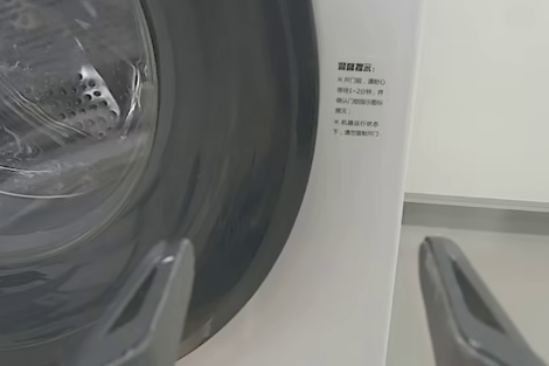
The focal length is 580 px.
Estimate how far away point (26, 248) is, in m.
0.423
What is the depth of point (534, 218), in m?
1.107
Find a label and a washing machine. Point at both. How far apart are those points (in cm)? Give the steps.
Label: at (359, 83), depth ≈ 36.2 cm
Washing machine: at (1, 11), depth ≈ 38.0 cm
Offset across the image ≈ 24.4 cm
Depth offset = 38.0 − 36.2 = 1.8 cm
Distance = √(offset across the image² + depth offset²) = √(24.4² + 1.8²) = 24.5 cm
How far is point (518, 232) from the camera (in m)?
1.140
